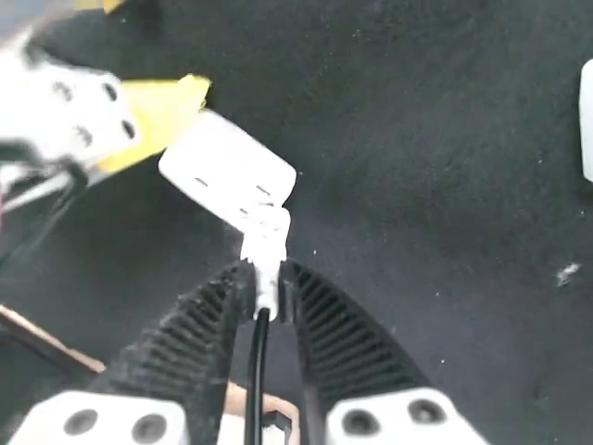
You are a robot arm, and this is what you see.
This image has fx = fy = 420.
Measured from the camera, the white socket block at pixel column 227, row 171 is 165 mm away.
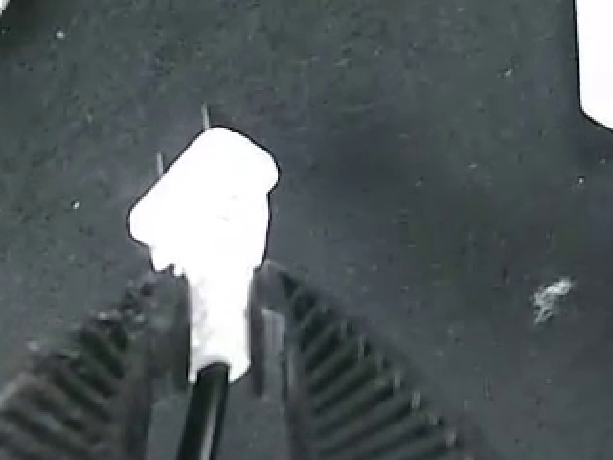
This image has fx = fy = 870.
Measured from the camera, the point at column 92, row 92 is 186 mm away.
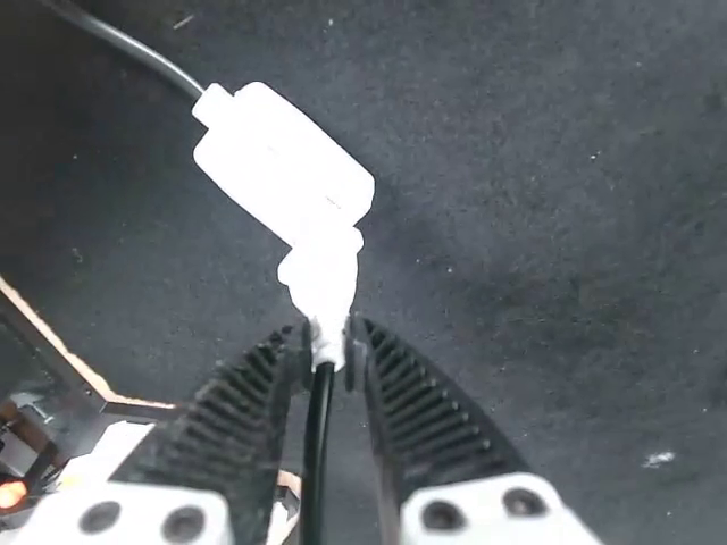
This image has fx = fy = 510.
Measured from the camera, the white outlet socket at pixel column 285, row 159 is 140 mm away.
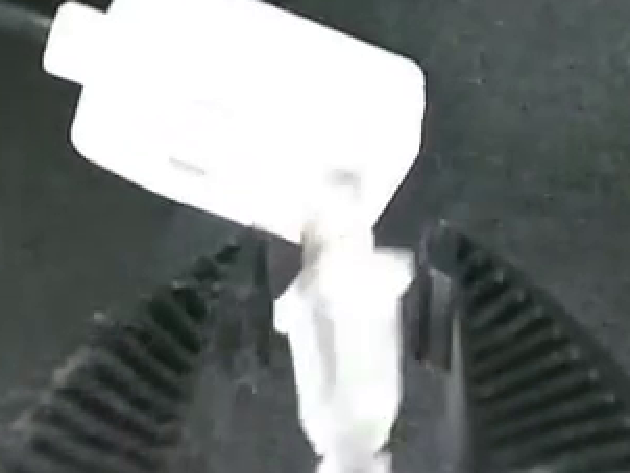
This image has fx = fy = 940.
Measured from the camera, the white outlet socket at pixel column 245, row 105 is 139 mm away.
